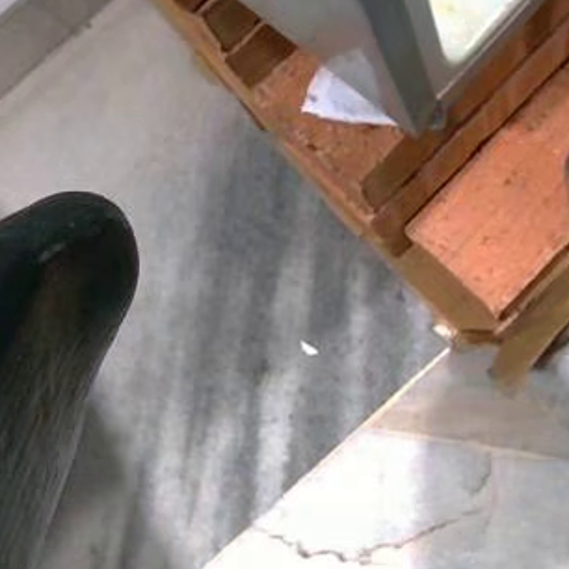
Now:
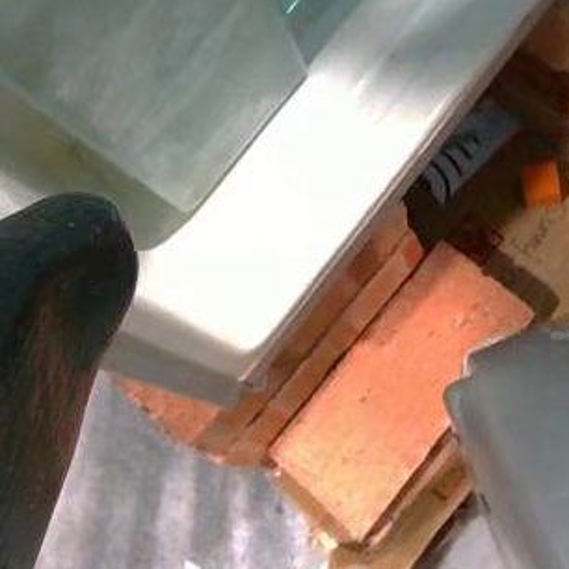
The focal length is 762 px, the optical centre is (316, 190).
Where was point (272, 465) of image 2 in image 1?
[404, 247]
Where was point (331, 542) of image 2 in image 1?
[452, 330]
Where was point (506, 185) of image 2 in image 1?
out of view
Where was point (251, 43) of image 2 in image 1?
out of view
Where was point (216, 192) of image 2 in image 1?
out of view
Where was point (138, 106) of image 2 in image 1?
out of view
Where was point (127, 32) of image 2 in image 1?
out of view
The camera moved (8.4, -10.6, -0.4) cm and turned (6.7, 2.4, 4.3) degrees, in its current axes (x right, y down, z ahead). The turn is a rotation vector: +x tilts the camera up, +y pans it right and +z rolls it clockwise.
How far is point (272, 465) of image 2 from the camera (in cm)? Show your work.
Same point in image 1: (404, 247)
Lens distortion: small
With the camera's turn undone = (404, 247) rotated by (-6.7, -2.4, -4.3) degrees = (380, 332)
Shift in y = 332 - 465 = -133 px
Pixels from centre = 332 - 190 = 142 px
Depth = (focal length * move down - pixels from centre * move ahead) / shift = (762 * (-10.6) - 142 * (-0.4)) / (-133) = (-8077.2 - (-56.8)) / (-133) = -8020.4 / (-133) = 60.3 cm
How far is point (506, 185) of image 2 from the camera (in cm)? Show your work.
Same point in image 1: out of view, so can't triangulate
Depth by eye ≈ 66.2 cm
